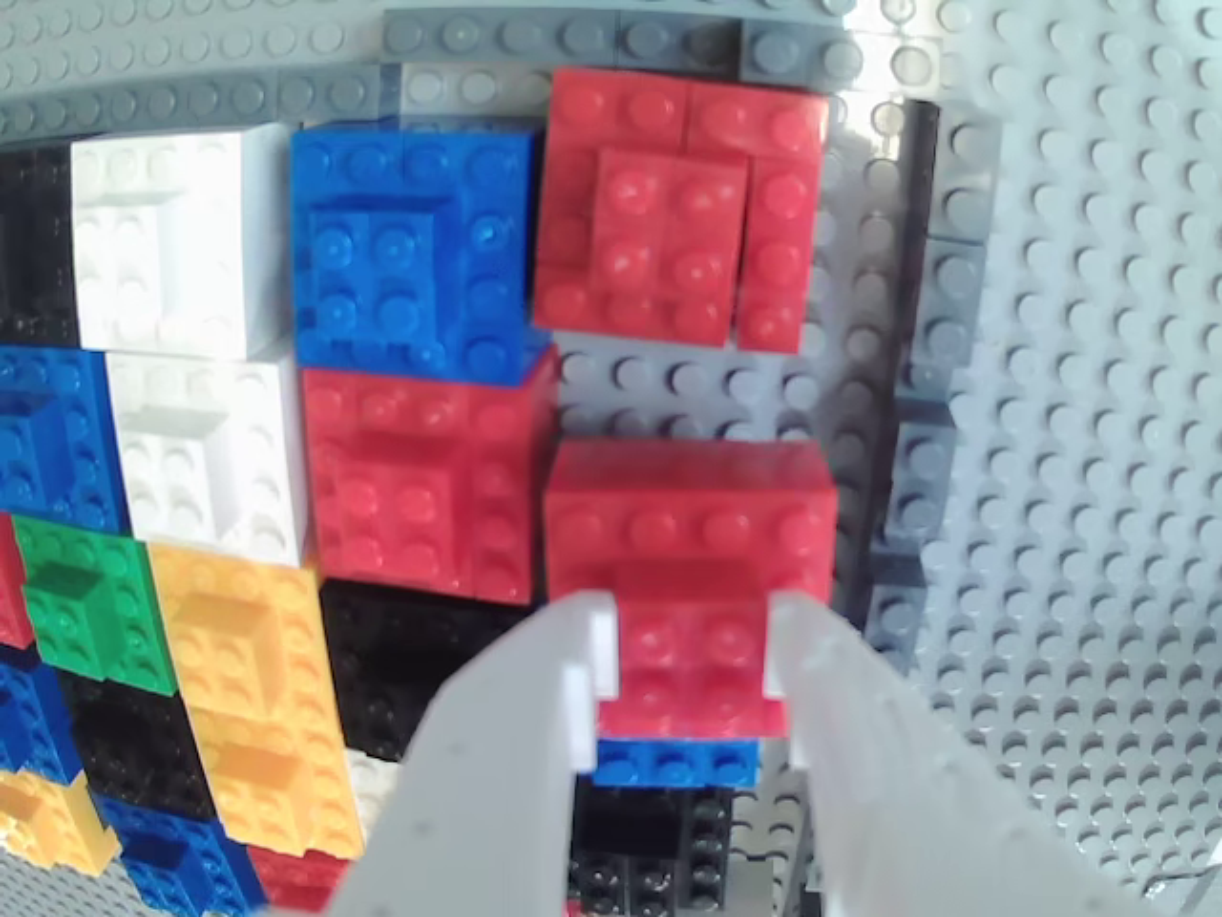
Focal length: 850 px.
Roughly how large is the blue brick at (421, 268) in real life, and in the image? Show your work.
True size ≈ 3.5 cm
Edges: (421, 130), (421, 377)
Size in the image = 377 - 130 = 247 px
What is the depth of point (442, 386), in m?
0.120
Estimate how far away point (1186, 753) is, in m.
0.153
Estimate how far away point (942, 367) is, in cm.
11.5
